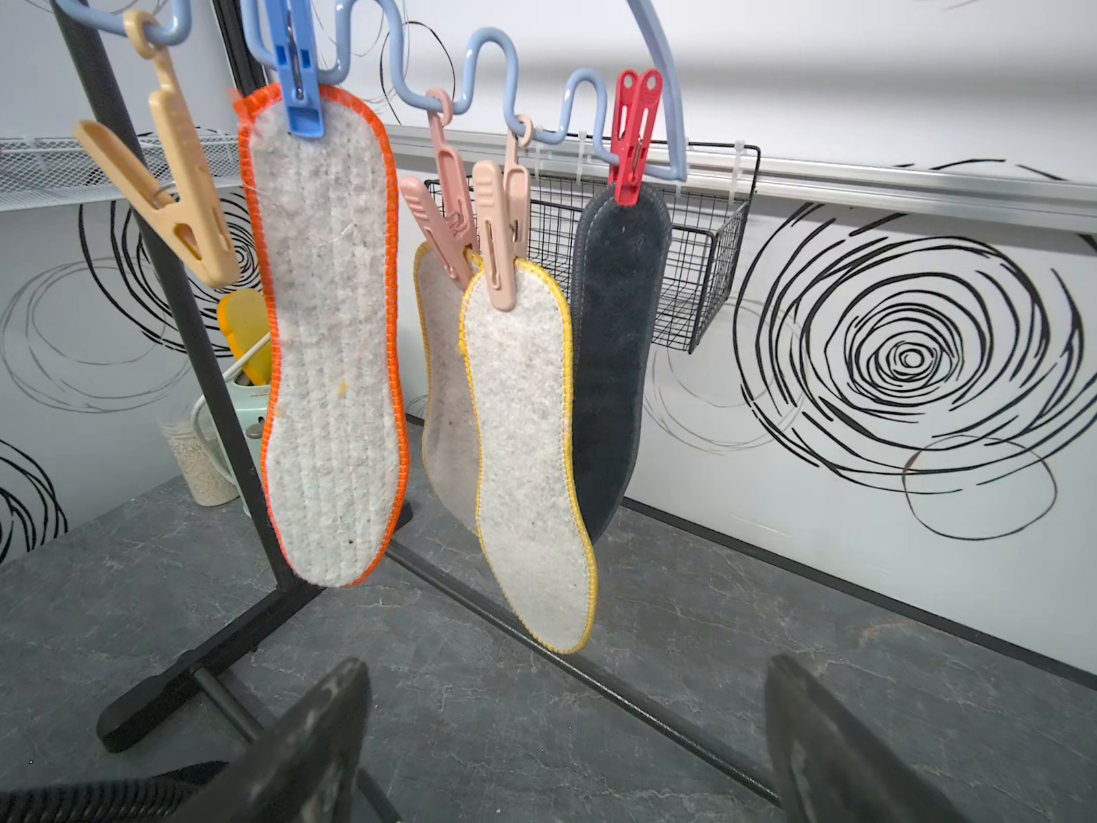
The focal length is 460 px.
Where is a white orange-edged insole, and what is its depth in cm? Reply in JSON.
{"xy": [330, 343], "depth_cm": 18.4}
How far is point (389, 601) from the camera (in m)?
0.500
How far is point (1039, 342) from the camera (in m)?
0.406
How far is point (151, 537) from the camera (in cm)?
56.8
